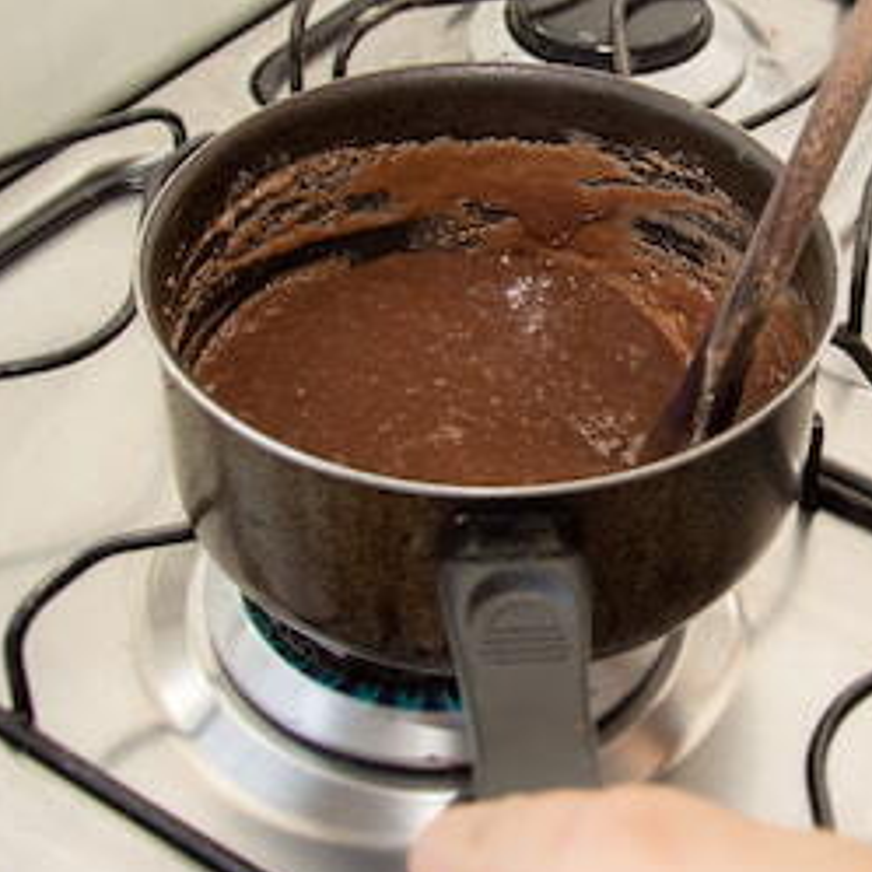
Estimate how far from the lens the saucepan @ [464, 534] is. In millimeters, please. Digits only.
670

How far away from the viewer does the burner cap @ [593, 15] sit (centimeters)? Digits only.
99.3

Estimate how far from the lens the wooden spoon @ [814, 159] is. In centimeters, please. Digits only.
73.2

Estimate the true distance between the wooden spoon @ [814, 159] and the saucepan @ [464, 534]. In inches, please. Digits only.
5.5

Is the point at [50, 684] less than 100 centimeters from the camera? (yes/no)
Yes.

